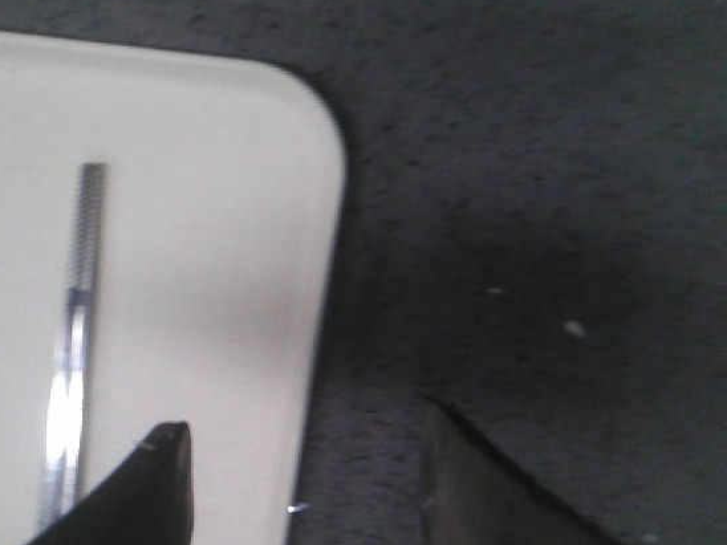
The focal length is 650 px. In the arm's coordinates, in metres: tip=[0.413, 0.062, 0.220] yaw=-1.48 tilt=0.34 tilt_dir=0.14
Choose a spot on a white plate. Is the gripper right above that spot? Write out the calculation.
White plate: pixel (220, 150)
Going straight down, the gripper lands at: (317, 377)
Offset right in the picture ≈ -0.029 m
Offset up in the picture ≈ 0.076 m
Picture right, in the arm's axes = (cos(yaw), sin(yaw)) = (cos(-1.48), sin(-1.48)) = (0.091, -0.996)
Picture up, in the arm's axes = (-sin(yaw), cos(yaw)) = (0.996, 0.091)
Move = offset right · picture right + offset up · picture up = -0.029 · (0.091, -0.996) + 0.076 · (0.996, 0.091) = (0.073, 0.036) m
New position = tip + move = (0.413, 0.062) + (0.073, 0.036) = (0.486, 0.098) m
Distance to move = √(0.073² + 0.036²) = 0.081 m
Lined up (within 0.02 m)? 0.081 ≥ 0.02, so no
